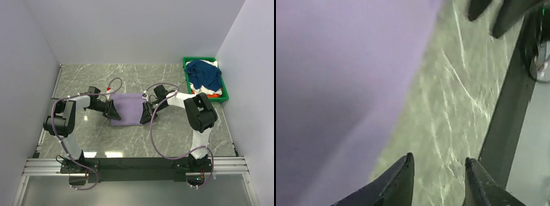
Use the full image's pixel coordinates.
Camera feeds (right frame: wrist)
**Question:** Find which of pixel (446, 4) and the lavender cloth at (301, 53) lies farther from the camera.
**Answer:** Pixel (446, 4)

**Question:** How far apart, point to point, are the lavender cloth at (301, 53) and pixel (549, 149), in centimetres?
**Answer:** 70.9 centimetres

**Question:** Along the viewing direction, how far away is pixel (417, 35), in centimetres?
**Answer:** 25.3 centimetres

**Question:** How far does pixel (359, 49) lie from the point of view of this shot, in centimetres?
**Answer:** 20.2 centimetres

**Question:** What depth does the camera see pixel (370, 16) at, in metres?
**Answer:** 0.209 metres

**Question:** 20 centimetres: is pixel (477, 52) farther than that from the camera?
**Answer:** Yes

